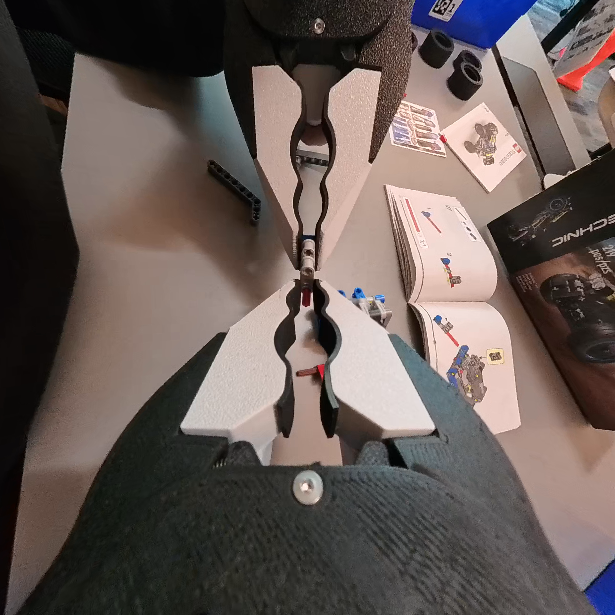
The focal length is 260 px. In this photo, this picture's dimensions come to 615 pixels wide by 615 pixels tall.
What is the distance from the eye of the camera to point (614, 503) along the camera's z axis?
27.2cm

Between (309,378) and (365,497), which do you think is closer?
(365,497)

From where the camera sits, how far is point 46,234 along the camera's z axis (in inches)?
5.59

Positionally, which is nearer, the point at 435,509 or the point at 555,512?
the point at 435,509

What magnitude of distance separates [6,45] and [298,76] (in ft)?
0.45

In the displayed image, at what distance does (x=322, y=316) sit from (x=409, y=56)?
0.443ft

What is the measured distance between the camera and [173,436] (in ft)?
0.20

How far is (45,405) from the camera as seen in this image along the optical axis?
0.15 meters

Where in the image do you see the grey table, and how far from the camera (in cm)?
(159, 266), 19.1 cm

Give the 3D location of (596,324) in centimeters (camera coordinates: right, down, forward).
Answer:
(28.5, 1.7, 25.4)

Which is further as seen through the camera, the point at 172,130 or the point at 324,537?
the point at 172,130

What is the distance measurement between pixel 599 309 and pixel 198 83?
1.441 ft

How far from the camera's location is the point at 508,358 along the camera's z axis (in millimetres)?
259

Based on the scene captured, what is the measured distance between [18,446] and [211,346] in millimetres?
149

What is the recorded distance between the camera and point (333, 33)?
0.395 feet

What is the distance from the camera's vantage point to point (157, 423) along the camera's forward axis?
6.5 cm

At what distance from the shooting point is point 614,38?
1.89 m

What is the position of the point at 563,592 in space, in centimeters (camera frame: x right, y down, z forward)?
(4.1, 4.5, 4.1)
